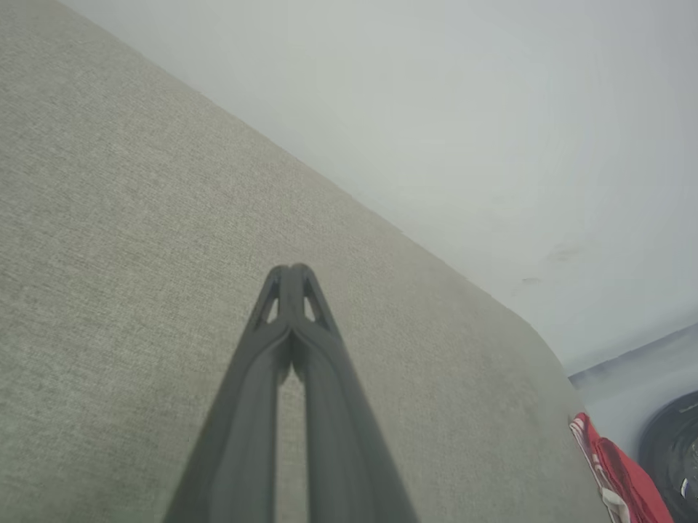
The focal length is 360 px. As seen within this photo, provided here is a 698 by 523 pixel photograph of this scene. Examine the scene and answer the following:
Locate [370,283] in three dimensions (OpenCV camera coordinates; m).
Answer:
(0.020, 0.021, 0.357)

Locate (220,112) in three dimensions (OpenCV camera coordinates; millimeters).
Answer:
(-144, -168, 380)

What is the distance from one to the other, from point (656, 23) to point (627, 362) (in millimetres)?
924

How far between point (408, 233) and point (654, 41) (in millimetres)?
486

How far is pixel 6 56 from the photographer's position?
0.211 meters

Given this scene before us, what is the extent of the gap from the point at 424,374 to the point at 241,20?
52.4 centimetres

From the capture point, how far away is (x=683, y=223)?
2.652ft

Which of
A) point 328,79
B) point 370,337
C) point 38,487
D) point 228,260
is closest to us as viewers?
point 38,487

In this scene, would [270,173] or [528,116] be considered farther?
[528,116]

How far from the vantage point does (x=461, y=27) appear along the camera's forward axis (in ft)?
1.711

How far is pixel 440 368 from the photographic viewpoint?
0.351 meters

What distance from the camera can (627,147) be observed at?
68.1 cm

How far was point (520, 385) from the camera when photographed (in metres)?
0.464

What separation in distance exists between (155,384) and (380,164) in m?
0.572

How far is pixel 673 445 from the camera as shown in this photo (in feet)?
3.223

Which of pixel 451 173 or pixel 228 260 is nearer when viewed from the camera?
pixel 228 260

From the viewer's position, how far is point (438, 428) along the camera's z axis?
29.8 cm

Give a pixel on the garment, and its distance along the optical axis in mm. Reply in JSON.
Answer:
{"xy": [621, 476], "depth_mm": 463}
